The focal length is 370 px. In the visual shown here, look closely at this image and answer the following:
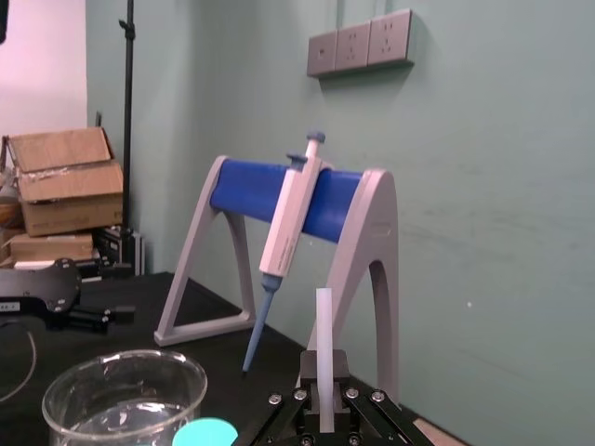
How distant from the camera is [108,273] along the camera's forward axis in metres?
0.430

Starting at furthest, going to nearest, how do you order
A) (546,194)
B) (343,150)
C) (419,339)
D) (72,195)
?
(72,195) → (343,150) → (419,339) → (546,194)

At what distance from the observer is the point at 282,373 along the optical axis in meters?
0.479

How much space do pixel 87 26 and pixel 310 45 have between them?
210.9cm

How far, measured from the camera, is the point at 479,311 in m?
0.641

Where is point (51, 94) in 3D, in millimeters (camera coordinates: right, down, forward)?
(-1518, -820, 2206)

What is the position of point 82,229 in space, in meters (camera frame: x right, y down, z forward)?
(-1.026, 0.005, 1.704)

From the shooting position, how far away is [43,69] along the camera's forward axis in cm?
215.2

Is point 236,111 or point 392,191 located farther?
point 236,111

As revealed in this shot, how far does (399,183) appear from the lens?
0.744 m

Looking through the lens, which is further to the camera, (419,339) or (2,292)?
(419,339)

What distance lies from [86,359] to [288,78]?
787 mm

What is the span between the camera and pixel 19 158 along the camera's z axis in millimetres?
1511

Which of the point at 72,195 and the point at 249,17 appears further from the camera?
the point at 72,195

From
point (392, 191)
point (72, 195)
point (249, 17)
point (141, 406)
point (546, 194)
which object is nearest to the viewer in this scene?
point (141, 406)

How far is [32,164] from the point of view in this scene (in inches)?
60.34

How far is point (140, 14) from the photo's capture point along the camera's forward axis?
1624 millimetres

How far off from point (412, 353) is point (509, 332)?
0.652 feet

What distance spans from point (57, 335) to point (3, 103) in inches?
87.68

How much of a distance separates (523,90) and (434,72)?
164 millimetres

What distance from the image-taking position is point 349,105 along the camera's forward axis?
0.824 metres

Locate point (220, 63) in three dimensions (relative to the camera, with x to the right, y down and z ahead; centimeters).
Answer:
(-26.1, -53.8, 118.5)

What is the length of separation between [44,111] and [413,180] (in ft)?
7.859
